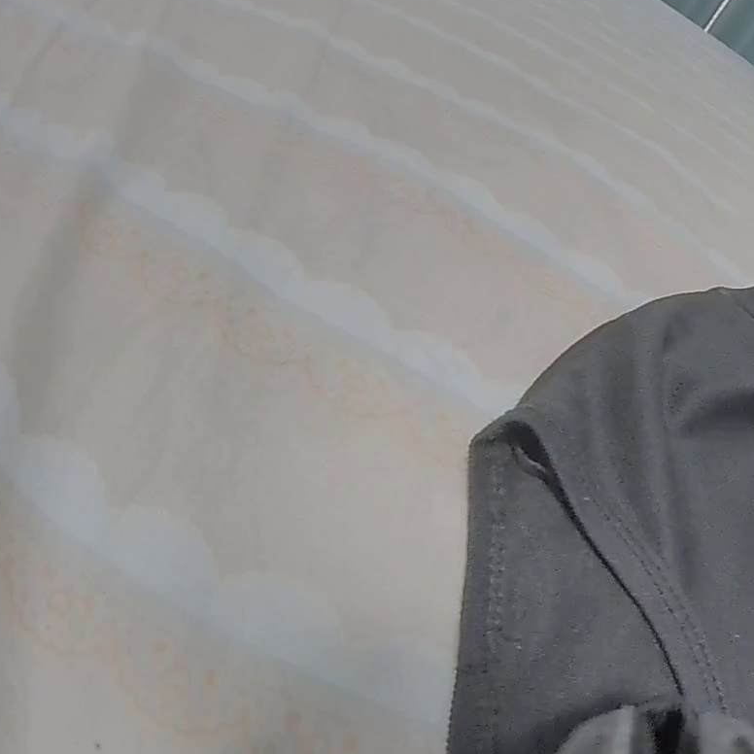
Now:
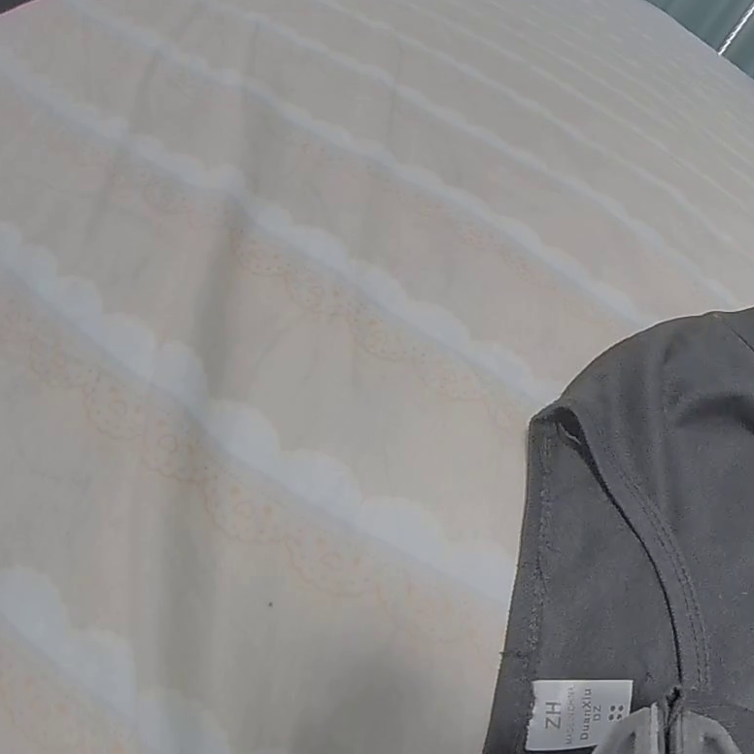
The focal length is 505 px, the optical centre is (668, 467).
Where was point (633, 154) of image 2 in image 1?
[614, 113]
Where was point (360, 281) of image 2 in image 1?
[244, 257]
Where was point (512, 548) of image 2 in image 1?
[447, 640]
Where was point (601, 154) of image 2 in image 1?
[577, 111]
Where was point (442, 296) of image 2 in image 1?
[355, 272]
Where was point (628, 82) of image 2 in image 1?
[607, 45]
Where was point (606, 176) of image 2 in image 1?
[583, 133]
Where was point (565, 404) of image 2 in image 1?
[522, 417]
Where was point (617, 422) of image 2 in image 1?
[600, 436]
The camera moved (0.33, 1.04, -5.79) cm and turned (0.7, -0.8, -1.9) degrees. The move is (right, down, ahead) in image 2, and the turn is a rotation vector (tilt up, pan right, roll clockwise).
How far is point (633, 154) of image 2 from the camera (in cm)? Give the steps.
Match in image 1: (614, 113)
Lens distortion: too large to triangulate
Depth by eye ~ 34.9 cm
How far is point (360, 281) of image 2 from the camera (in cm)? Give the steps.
Match in image 1: (244, 257)
Lens distortion: too large to triangulate
Depth by eye ~ 16.8 cm
